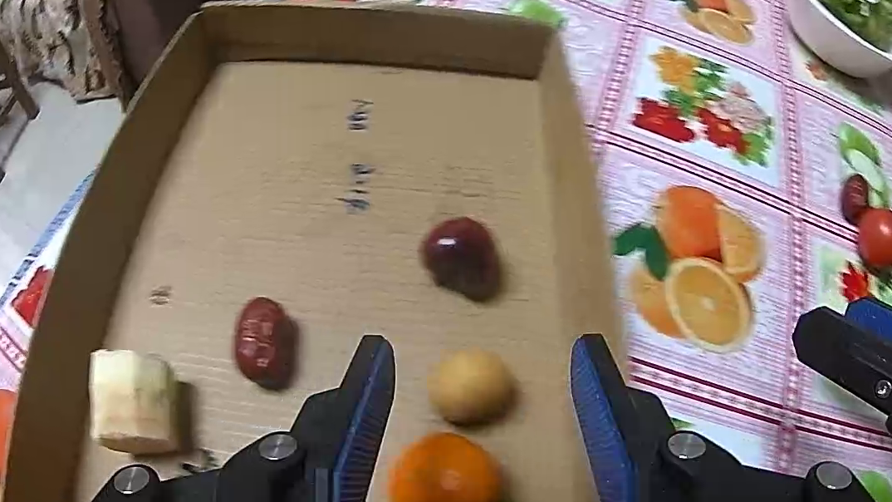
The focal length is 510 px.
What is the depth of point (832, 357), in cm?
11.1
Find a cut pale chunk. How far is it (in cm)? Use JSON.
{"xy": [134, 403], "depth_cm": 13.1}
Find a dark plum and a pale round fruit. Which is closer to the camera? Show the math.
Dark plum: pixel (462, 258), depth ~ 18.8 cm
Pale round fruit: pixel (470, 386), depth ~ 15.7 cm
Comparison: 15.7 < 18.8
Answer: pale round fruit
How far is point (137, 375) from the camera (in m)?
0.136
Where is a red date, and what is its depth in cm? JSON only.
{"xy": [264, 342], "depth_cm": 16.1}
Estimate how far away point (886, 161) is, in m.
0.281
